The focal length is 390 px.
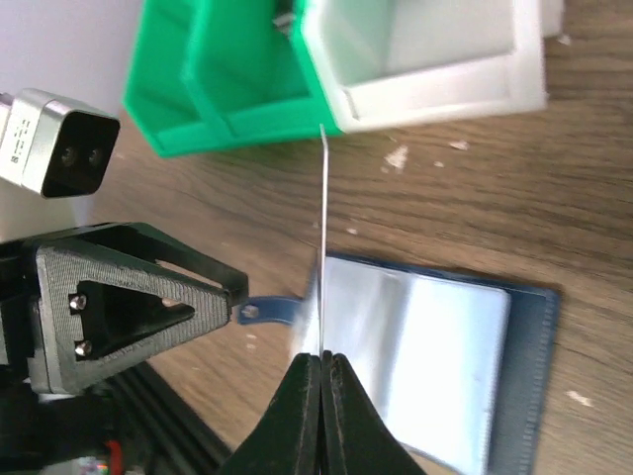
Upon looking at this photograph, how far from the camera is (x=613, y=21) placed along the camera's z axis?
0.644 ft

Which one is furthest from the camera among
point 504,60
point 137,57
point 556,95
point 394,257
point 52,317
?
point 137,57

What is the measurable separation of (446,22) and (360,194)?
127mm

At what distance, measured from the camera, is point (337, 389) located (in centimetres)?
7.3

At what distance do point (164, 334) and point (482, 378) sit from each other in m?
0.155

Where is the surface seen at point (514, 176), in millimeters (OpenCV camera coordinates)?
(112, -34, 213)

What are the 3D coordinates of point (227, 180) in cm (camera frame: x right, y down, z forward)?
(-8.5, -5.6, 37.9)

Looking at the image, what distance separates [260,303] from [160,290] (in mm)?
114

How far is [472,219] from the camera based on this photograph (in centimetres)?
22.4

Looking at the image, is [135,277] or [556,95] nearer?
[135,277]

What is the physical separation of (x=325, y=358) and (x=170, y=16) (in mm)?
432

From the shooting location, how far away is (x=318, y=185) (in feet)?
0.996

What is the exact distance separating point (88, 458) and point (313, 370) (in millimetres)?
493

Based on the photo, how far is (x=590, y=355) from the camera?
0.587ft

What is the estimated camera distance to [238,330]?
333 mm

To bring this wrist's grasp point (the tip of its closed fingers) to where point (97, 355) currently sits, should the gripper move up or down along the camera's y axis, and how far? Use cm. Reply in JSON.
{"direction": "down", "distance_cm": 1.9}

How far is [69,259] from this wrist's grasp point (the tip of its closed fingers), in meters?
0.124

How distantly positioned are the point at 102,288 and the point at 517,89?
0.220 meters

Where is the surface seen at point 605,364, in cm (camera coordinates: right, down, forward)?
(13.4, 5.8, 17.5)

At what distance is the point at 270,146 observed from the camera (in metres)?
0.348

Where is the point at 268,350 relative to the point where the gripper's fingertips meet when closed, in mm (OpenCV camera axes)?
(-38, 56, 213)

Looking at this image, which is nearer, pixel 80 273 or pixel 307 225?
pixel 80 273

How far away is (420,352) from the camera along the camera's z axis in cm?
22.0

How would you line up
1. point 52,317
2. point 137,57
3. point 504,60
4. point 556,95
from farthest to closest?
1. point 137,57
2. point 556,95
3. point 504,60
4. point 52,317

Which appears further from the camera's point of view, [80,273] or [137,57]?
[137,57]

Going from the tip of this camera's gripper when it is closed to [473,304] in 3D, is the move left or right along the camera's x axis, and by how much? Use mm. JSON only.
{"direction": "right", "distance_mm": 82}

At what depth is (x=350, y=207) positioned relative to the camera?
280 mm
